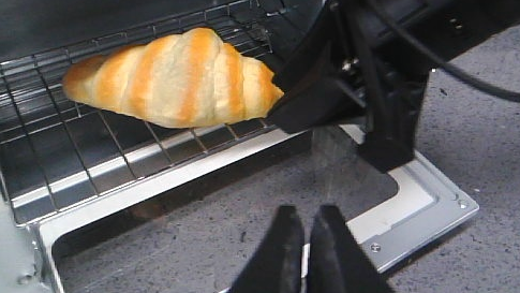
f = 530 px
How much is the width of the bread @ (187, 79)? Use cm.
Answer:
6.2
